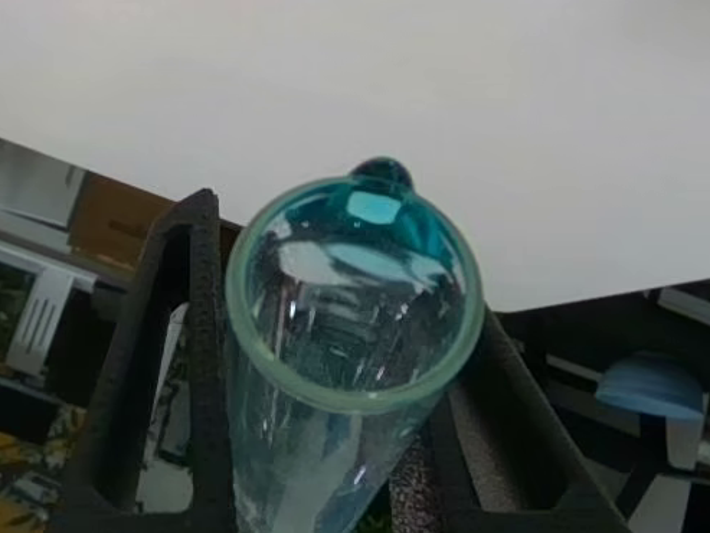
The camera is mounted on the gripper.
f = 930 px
Operator: How far is the point at (270, 55) from where the picture was taken in centimeters? Return JSON.
Robot: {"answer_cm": 27.9}
Operator: What's farther from the viewpoint: the point at (579, 90) or the point at (661, 183)? Return JSON.
Robot: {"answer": "point at (661, 183)"}
Operator: Length of the straight line joining the point at (704, 425) and the point at (241, 30) in centimeters? Return JSON.
Robot: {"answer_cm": 236.3}
Operator: Find the distance between the point at (448, 41) and the camera. Report lengths in centimeters. Return JSON.
Robot: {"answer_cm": 24.3}
Operator: How far away does the point at (536, 54) sit from the point where this was shot in centimeters? Return JSON.
Robot: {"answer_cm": 23.6}
